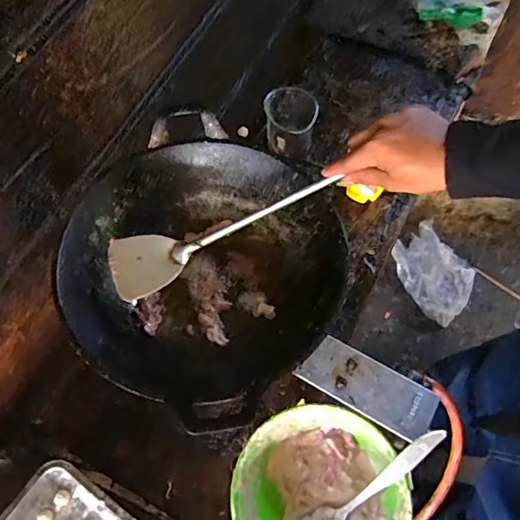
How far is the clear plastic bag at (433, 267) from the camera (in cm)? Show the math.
Edges: (398, 239), (462, 311)
Actual size ≈ 29.6 cm
Size in pixels = √((462 - 398)² + (311 - 239)²) = 96 px
Focal length ≈ 490 px
Depth = focal length · actual size / size in pixels = 490 · 29.6 / 96 = 151.1 cm
